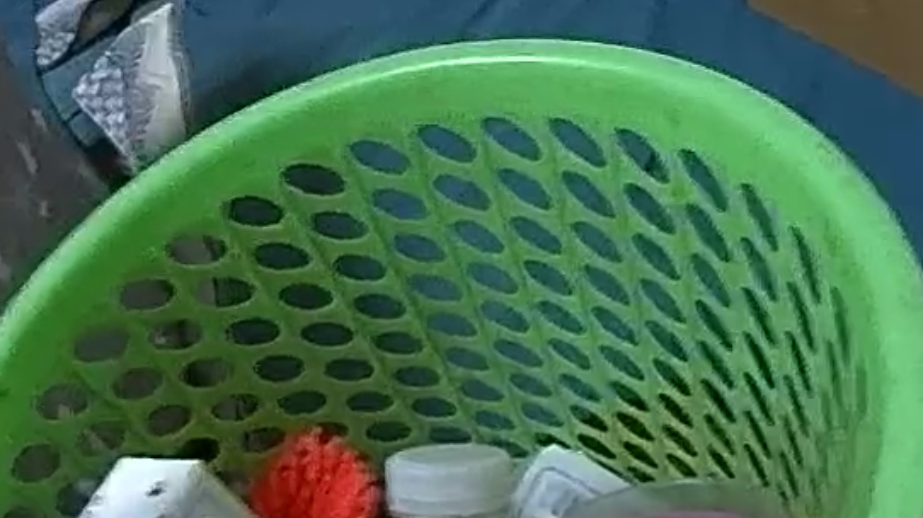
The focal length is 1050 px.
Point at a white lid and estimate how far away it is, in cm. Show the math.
Pixel: (433, 479)
Edges: (384, 483), (513, 483)
Apparent size = 513 - 384 = 129 px
Real size ≈ 4.2 cm
Depth = focal length × real size / apparent size = 1050 × 4.2 / 129 = 34.2 cm
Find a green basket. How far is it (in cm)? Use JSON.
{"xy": [603, 249], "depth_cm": 35.8}
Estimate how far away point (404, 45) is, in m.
0.85
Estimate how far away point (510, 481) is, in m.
0.34
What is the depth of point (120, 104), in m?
1.00
